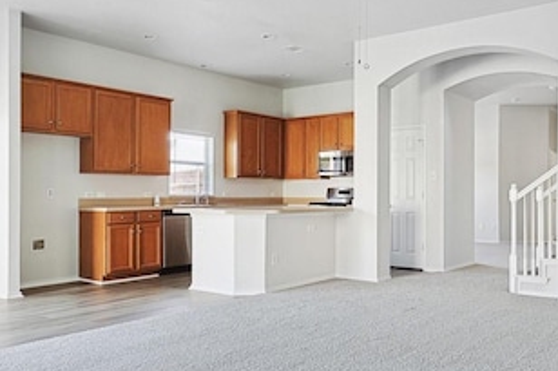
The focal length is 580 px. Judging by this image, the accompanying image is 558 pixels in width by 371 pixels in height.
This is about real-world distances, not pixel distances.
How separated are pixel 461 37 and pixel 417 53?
538 millimetres

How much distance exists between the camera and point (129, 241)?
23.9 feet

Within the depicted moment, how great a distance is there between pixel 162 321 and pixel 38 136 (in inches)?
131

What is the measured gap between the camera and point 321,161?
366 inches

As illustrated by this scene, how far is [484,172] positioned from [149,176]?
7.74m

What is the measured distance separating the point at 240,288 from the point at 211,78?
3992mm

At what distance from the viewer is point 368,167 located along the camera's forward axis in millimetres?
7040

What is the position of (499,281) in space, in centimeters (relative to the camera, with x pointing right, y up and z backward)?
(266, -116, -686)

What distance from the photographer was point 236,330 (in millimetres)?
4523

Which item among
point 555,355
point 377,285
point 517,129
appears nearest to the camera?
point 555,355

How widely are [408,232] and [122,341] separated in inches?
198

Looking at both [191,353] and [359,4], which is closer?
[191,353]

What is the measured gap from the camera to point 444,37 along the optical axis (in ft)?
21.1

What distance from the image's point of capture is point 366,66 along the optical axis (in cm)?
681

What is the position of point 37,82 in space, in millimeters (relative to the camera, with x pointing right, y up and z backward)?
(-2711, 1155, -6703)

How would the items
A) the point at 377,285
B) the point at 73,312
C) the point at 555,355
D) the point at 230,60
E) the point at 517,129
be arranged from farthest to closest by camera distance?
the point at 517,129, the point at 230,60, the point at 377,285, the point at 73,312, the point at 555,355

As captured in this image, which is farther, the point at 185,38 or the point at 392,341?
the point at 185,38

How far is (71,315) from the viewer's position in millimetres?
5196

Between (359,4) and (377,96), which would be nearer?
(359,4)

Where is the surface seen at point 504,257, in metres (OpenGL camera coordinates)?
(3.74, -1.20, -9.42)

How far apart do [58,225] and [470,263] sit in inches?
226

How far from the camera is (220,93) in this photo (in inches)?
364

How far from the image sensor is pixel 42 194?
7.05 meters
